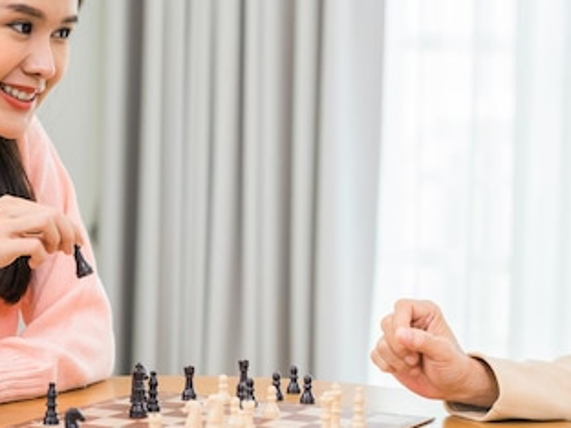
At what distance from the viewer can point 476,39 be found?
12.2 feet

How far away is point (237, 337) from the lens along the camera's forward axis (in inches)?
160

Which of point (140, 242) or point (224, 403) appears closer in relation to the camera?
point (224, 403)

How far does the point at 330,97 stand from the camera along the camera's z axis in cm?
385

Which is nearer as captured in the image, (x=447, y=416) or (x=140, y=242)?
(x=447, y=416)

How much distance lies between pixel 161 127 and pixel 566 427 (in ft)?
6.96

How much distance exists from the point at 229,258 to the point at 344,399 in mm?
1749

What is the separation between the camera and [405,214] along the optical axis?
12.7ft

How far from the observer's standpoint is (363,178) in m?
3.89

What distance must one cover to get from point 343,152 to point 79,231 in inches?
68.0

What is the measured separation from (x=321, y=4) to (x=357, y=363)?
2.97 feet

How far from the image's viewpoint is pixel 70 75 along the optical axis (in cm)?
410

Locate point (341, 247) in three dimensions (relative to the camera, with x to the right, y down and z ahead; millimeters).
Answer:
(139, 85, 3885)

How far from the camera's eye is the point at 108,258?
13.5 feet

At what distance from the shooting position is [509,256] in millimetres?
3739

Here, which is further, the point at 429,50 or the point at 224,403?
the point at 429,50

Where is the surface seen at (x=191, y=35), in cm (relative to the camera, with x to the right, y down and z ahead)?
(-24, -46, 403)

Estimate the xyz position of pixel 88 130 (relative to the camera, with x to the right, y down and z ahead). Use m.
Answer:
(-0.53, -0.22, 4.19)

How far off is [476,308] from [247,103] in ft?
2.56

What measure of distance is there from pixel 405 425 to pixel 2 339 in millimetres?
653

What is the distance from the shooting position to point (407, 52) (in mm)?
3837
